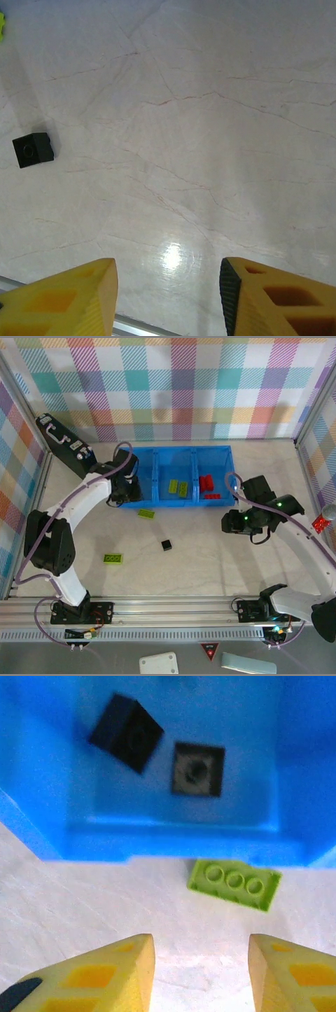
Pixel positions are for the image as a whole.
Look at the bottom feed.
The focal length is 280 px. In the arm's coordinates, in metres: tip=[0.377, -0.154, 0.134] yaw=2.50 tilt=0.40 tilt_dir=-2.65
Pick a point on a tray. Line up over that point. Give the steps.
Tray: pixel (175, 844)
Spot straight below the gripper: (173, 878)
Gap right in the image ~ -0.003 m
Gap up in the image ~ 0.031 m
Image right, in the arm's axes = (cos(yaw), sin(yaw)) = (cos(2.50), sin(2.50)) = (-0.801, 0.598)
Image up, in the arm's axes = (-sin(yaw), cos(yaw)) = (-0.598, -0.801)
Move = gap right * image right + gap up * image up = -0.003 * (-0.801, 0.598) + 0.031 * (-0.598, -0.801) = (-0.016, -0.027) m
New position = tip + move = (0.377, -0.154) + (-0.016, -0.027) = (0.361, -0.181) m
Length of the move = sqrt((-0.016)**2 + (-0.027)**2) = 0.031 m
Lined up before the move (within 0.02 m)? 0.031 >= 0.02, so no
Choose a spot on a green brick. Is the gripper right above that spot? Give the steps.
Green brick: pixel (234, 884)
Spot straight below the gripper: (173, 878)
Gap right in the image ~ 0.044 m
Gap up in the image ~ -0.003 m
Image right, in the arm's axes = (cos(yaw), sin(yaw)) = (cos(2.50), sin(2.50)) = (-0.801, 0.598)
Image up, in the arm's axes = (-sin(yaw), cos(yaw)) = (-0.598, -0.801)
Move = gap right * image right + gap up * image up = 0.044 * (-0.801, 0.598) + (-0.003) * (-0.598, -0.801) = (-0.033, 0.029) m
New position = tip + move = (0.377, -0.154) + (-0.033, 0.029) = (0.344, -0.125) m
Length of the move = sqrt((-0.033)**2 + 0.029**2) = 0.044 m
Lined up (within 0.02 m)? 0.044 >= 0.02, so no
